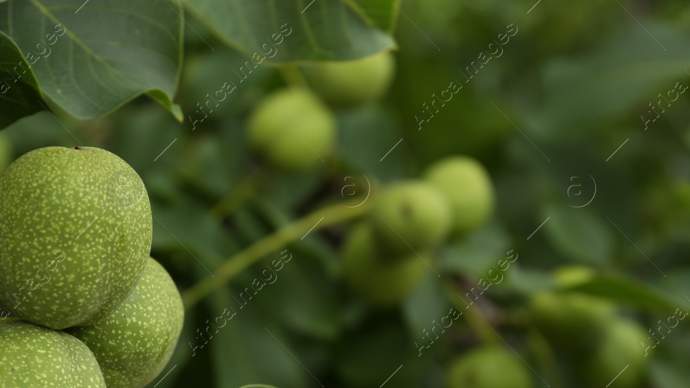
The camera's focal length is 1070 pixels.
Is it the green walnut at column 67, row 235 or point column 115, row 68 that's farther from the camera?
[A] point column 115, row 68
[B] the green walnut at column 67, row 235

A

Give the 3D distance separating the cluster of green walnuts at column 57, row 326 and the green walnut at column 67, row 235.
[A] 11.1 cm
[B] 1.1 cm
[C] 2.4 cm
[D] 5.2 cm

C

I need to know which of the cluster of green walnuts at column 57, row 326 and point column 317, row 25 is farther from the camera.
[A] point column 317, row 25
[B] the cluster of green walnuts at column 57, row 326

A

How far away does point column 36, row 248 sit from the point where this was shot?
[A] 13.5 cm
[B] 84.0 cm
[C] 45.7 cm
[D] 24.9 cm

D

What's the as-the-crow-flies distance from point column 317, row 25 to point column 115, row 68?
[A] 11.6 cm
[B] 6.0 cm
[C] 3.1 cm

B

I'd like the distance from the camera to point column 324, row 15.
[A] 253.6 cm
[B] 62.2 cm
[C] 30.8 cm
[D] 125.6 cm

C

